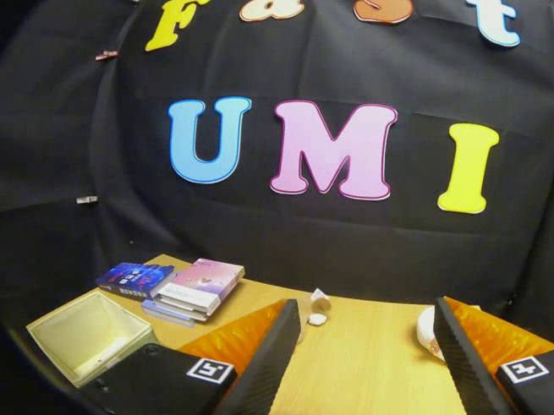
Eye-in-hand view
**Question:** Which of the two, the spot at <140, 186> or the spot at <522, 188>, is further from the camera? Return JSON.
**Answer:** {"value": "spot at <140, 186>"}

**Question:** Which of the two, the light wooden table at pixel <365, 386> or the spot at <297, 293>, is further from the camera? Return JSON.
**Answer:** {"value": "spot at <297, 293>"}

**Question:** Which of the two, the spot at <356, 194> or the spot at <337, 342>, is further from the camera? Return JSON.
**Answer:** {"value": "spot at <356, 194>"}

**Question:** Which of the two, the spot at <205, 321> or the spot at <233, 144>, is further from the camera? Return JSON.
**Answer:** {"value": "spot at <233, 144>"}

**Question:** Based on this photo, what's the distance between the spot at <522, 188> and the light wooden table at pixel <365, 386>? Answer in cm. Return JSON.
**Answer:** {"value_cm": 79.6}

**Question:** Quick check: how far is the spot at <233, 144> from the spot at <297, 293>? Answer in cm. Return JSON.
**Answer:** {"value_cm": 55.5}

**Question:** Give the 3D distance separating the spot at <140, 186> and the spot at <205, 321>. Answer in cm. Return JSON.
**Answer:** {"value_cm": 67.6}

